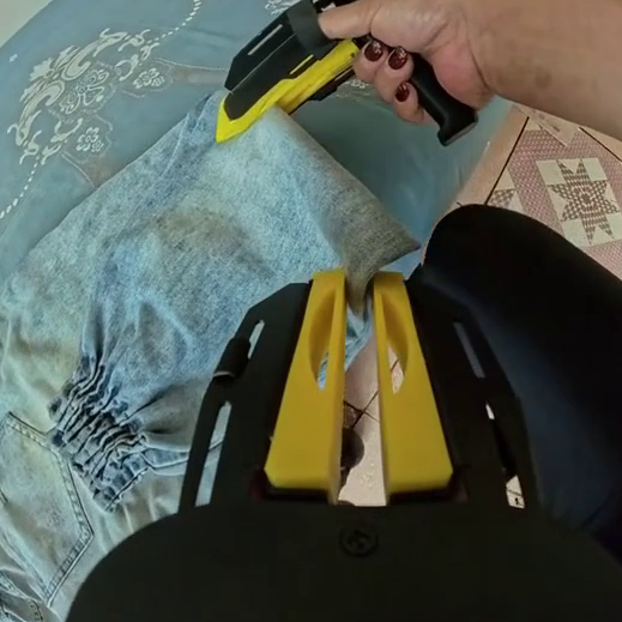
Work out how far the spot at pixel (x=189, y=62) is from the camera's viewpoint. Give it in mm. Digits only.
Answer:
382
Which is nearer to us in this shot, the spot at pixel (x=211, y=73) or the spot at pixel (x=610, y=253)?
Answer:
spot at pixel (x=211, y=73)
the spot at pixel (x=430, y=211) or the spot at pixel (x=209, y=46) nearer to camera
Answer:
spot at pixel (x=430, y=211)
